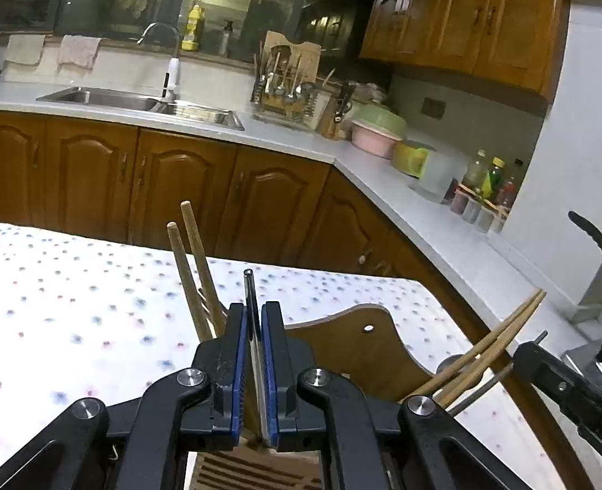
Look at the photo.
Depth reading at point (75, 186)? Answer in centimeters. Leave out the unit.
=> 101.5
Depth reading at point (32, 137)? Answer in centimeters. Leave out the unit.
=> 86.7
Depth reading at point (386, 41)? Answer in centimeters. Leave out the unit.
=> 138.7
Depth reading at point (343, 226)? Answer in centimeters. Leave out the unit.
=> 111.7
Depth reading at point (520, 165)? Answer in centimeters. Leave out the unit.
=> 100.1
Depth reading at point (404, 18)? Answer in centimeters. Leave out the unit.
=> 125.3
